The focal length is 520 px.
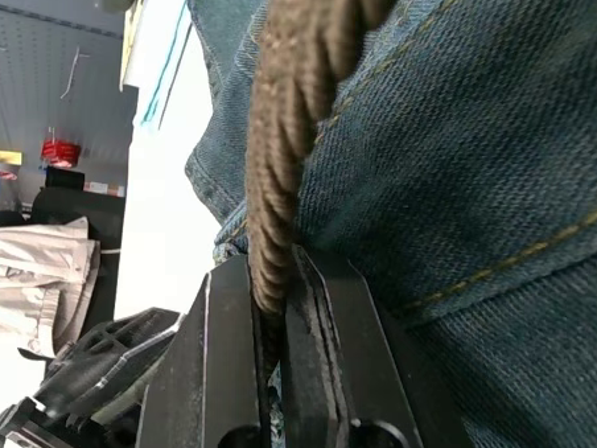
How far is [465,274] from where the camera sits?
0.086 meters

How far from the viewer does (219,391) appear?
0.061 metres

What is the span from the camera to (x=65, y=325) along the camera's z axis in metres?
1.125

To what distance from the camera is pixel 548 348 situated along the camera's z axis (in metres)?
0.077

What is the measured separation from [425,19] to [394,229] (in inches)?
1.44

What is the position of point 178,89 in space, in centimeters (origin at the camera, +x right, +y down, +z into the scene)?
(-10.0, -11.3, 42.5)

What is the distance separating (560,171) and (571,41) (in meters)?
0.018

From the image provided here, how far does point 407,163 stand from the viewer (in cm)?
9.3

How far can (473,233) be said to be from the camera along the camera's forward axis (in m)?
0.085

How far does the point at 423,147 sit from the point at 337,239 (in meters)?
0.027

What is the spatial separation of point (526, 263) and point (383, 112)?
0.036 meters

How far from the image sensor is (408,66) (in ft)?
0.302

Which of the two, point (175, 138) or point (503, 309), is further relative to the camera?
point (175, 138)

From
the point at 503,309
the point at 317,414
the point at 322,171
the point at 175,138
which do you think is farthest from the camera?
the point at 175,138

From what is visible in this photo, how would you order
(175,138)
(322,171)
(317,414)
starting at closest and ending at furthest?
1. (317,414)
2. (322,171)
3. (175,138)

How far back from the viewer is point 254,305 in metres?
0.076

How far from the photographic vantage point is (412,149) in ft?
0.303

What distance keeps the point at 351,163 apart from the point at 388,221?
16 millimetres

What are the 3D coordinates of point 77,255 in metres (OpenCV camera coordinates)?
(-0.519, 0.074, 1.165)

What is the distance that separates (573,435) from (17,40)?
99.7 centimetres

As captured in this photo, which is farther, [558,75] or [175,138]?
[175,138]

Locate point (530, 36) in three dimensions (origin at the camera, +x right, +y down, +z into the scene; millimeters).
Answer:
(33, -27, 78)

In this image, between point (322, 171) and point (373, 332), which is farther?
point (322, 171)
